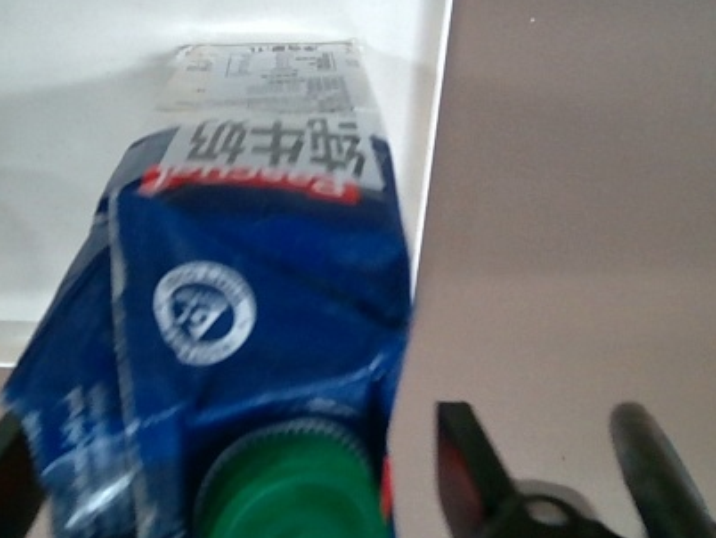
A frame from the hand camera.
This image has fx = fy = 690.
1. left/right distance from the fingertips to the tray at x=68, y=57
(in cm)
7.7 centimeters to the left
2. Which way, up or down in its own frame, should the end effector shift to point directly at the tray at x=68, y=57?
Up
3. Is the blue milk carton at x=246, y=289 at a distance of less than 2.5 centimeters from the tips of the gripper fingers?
No
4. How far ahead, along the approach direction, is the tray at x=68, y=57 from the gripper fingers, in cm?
About 13.1 centimeters
